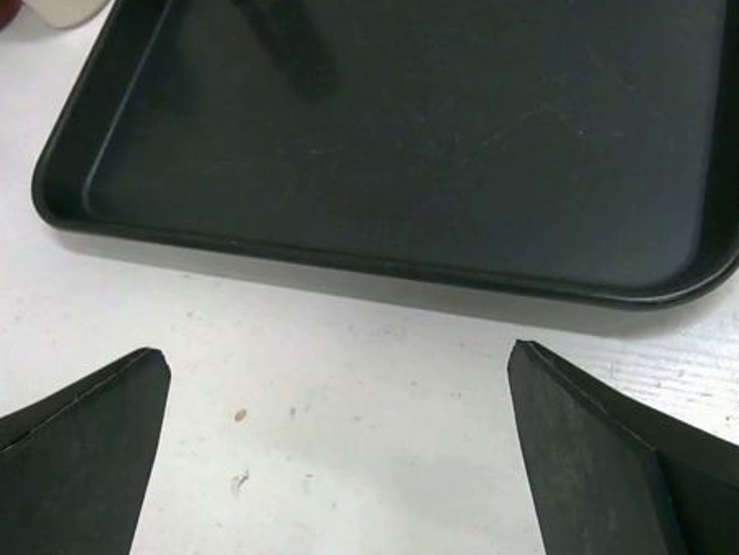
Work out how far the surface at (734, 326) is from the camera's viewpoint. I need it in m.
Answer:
About 0.230 m.
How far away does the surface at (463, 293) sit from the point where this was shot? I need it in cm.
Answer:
About 26.8 cm.
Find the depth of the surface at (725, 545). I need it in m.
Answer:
About 0.063 m.
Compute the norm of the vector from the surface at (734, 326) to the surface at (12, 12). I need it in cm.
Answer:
About 49.0 cm.
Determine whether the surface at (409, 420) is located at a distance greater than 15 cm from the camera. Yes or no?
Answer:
Yes.
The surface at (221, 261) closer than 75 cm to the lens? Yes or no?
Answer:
Yes.
